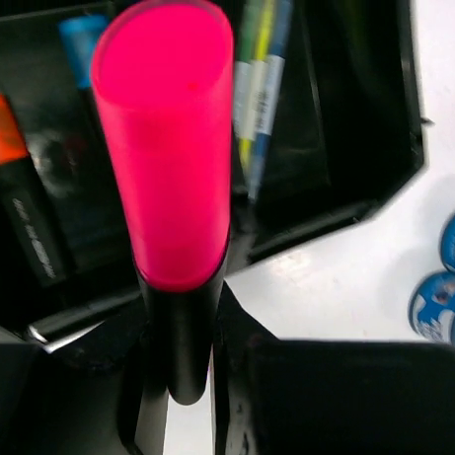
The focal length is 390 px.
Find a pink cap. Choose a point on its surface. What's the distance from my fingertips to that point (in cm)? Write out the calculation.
Where the fingertips would meet: at (191, 283), depth ≈ 14.9 cm
Pink cap: at (162, 63), depth ≈ 4.6 cm
Forward = object depth − fingertip depth = 4.6 − 14.9 = -10.3 cm
Right of the fingertips ≈ 0.1 cm
Down from the fingertips ≈ -3.8 cm
Distance = √(forward² + right² + down²) = √((-10.3)² + 0.1² + (-3.8)²) = 11.0 cm
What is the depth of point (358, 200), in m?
0.255
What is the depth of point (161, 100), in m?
0.045
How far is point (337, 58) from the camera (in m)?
0.242
